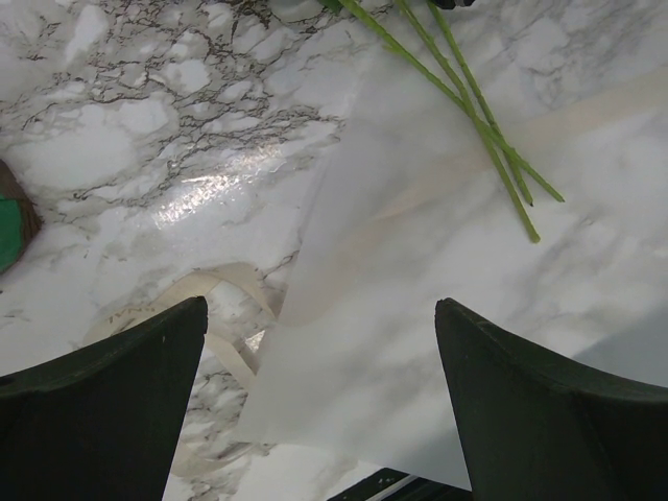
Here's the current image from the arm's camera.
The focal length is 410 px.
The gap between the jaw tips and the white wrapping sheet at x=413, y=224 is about 7.7 in.
